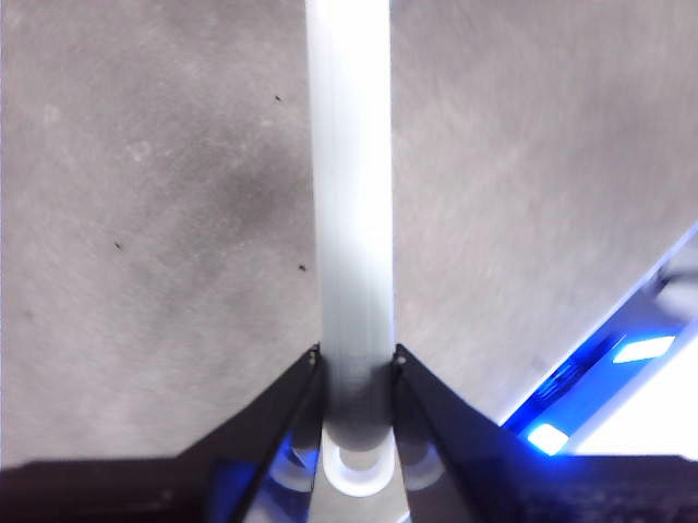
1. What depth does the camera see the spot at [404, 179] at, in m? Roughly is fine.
Approximately 0.33 m
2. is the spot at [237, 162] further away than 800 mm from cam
No
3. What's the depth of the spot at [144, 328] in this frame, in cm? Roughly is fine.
Approximately 32 cm
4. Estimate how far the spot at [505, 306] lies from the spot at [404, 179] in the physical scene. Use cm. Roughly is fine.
Approximately 11 cm
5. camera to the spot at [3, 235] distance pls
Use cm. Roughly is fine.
Approximately 34 cm
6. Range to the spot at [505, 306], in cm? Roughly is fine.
Approximately 31 cm
